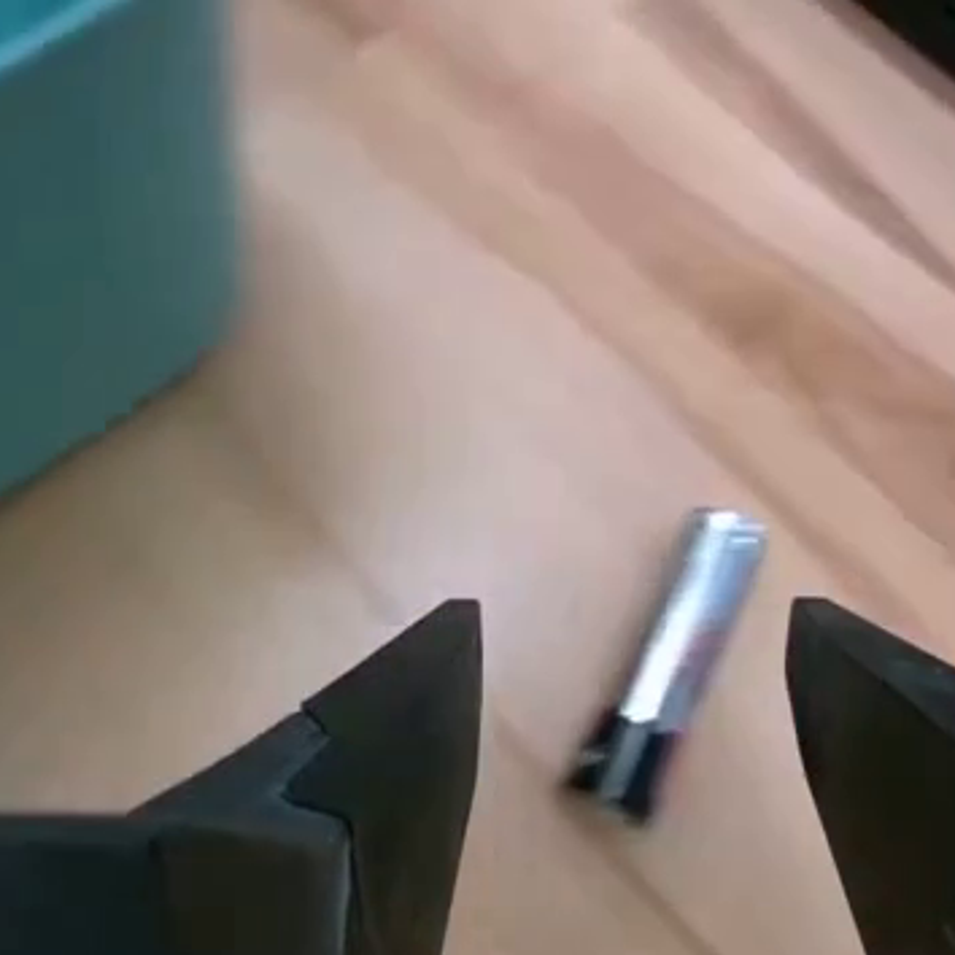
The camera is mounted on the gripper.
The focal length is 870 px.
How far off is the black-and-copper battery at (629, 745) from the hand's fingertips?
3.1 centimetres
